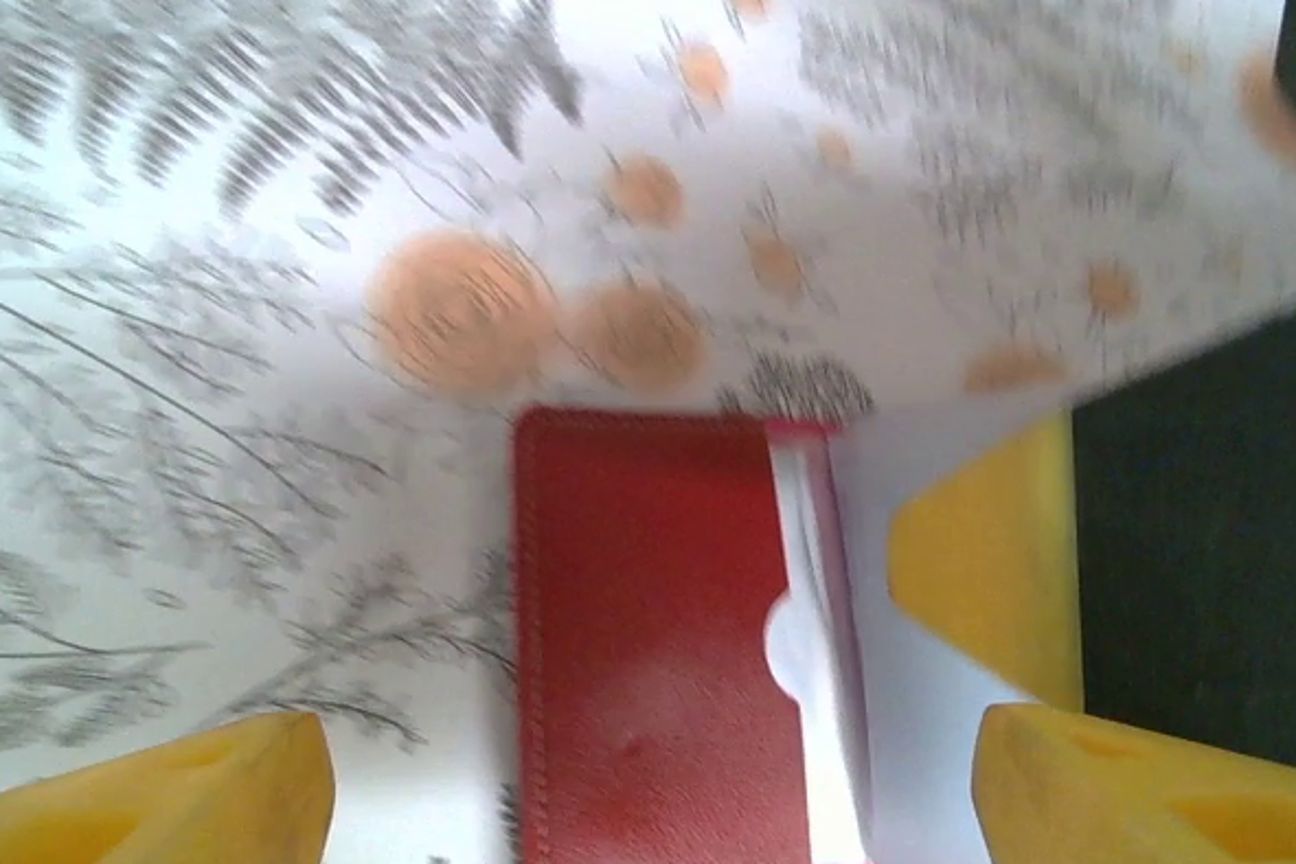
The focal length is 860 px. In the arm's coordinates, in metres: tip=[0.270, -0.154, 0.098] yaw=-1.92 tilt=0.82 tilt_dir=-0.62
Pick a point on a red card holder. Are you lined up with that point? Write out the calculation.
Red card holder: pixel (663, 788)
Where the gripper would land if it went straight down: (544, 739)
Offset right in the image ≈ 0.025 m
Offset up in the image ≈ -0.009 m
Image right, in the arm's axes = (cos(yaw), sin(yaw)) = (cos(-1.92), sin(-1.92)) = (-0.342, -0.940)
Image up, in the arm's axes = (-sin(yaw), cos(yaw)) = (0.940, -0.342)
Move = offset right × image right + offset up × image up = 0.025 × (-0.342, -0.940) + (-0.009) × (0.940, -0.342) = (-0.017, -0.020) m
New position = tip + move = (0.270, -0.154) + (-0.017, -0.020) = (0.253, -0.174) m
Distance to move = √((-0.017)² + (-0.020)²) = 0.026 m
Lined up (within 0.02 m)? 0.026 ≥ 0.02, so no
